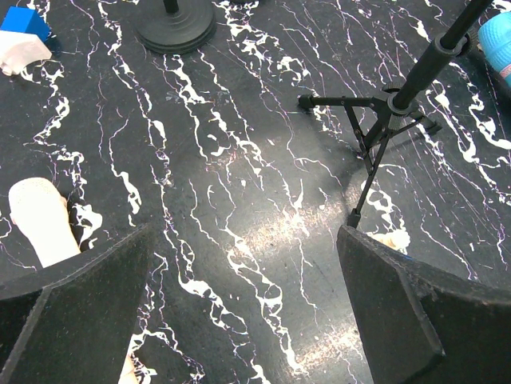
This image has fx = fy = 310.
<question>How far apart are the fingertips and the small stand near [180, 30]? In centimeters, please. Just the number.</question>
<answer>35.0</answer>
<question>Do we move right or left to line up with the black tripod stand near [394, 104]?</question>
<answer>right</answer>
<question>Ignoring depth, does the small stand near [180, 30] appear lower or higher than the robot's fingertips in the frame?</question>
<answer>higher</answer>
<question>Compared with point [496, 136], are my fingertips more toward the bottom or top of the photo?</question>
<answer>bottom</answer>
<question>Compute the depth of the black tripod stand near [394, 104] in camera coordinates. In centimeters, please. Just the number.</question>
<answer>26.9</answer>
